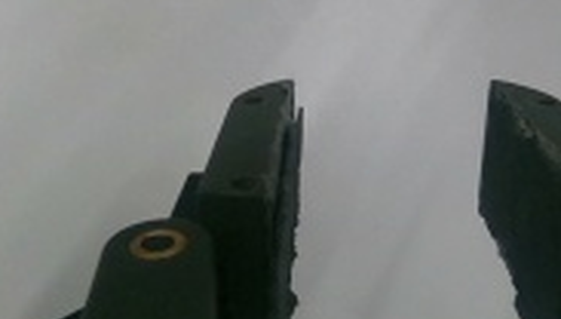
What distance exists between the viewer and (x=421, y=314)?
0.167 m

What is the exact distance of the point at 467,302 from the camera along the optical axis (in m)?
0.169

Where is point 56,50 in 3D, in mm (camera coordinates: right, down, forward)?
(-62, -31, 189)

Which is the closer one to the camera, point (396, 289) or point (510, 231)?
point (510, 231)

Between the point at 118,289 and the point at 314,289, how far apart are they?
0.107m

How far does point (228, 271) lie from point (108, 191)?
0.103 m

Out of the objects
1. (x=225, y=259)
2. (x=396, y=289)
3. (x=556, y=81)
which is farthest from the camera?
(x=556, y=81)

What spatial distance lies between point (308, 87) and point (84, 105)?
2.40 inches

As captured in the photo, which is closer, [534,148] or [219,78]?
[534,148]

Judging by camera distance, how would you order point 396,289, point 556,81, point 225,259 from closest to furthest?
point 225,259, point 396,289, point 556,81

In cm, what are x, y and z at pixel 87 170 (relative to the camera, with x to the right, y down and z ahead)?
(-4.9, 0.2, 17.6)

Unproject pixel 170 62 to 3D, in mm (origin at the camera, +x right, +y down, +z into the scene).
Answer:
(-31, -28, 190)

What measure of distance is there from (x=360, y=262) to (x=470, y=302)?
3.0cm

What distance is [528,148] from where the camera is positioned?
0.278ft

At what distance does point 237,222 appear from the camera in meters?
0.076

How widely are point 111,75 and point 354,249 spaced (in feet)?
0.267

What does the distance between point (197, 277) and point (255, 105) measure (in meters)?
0.035

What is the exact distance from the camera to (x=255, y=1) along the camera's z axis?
19.9cm

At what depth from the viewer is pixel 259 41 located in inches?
7.63

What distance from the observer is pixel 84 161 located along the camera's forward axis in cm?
17.7

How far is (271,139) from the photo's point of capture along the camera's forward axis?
0.087m

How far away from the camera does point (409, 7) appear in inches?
7.94

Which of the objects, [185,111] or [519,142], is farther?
[185,111]
